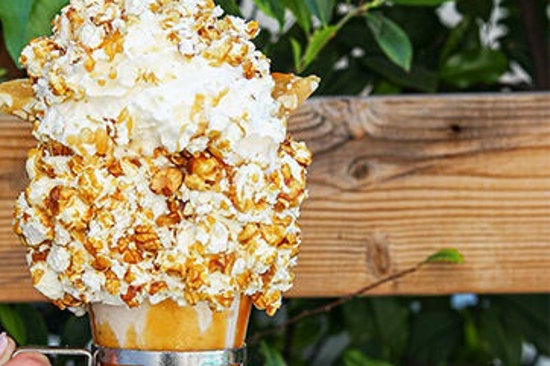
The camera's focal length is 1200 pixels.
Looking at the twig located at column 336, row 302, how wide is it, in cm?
0.4 centimeters.

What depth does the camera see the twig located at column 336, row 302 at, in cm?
79.6 centimeters.

